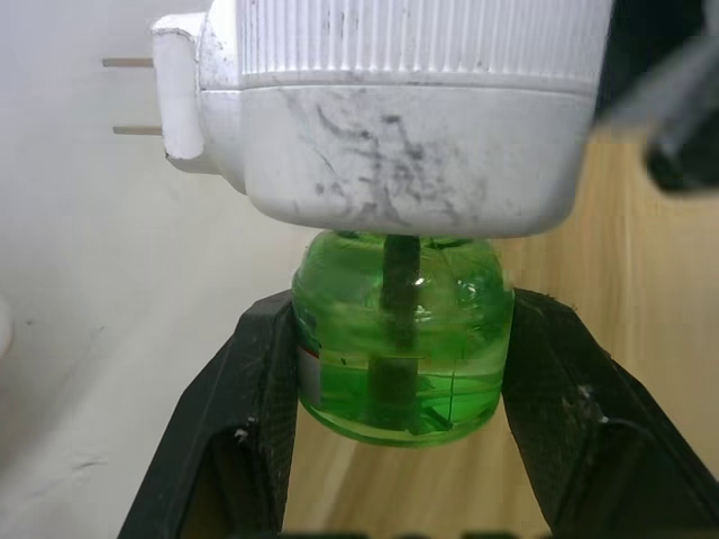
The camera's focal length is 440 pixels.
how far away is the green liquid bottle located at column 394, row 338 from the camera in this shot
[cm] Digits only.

7.1

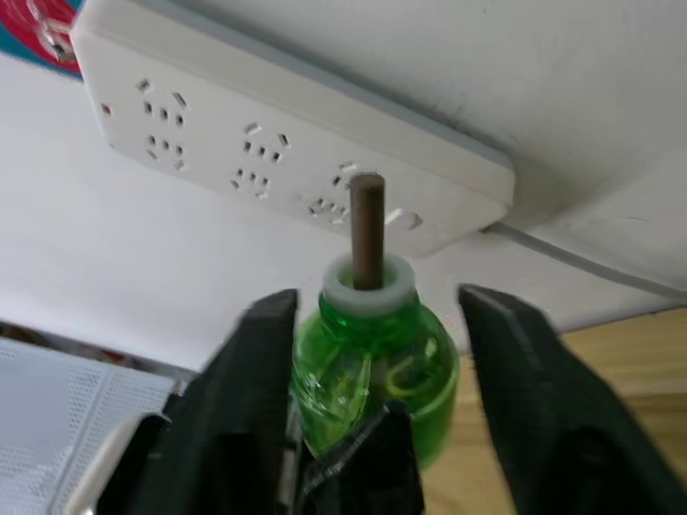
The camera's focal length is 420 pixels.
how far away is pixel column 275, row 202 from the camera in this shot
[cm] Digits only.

21.3

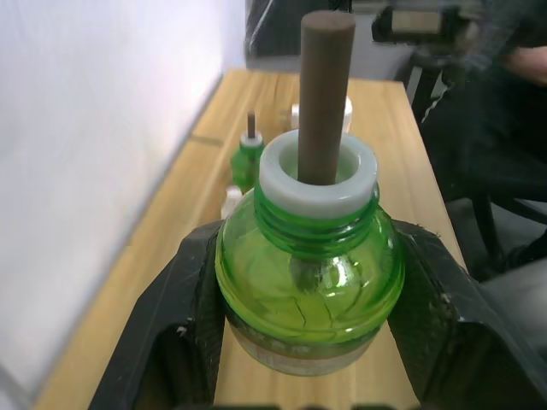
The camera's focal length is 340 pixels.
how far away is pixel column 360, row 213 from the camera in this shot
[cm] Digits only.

6.1

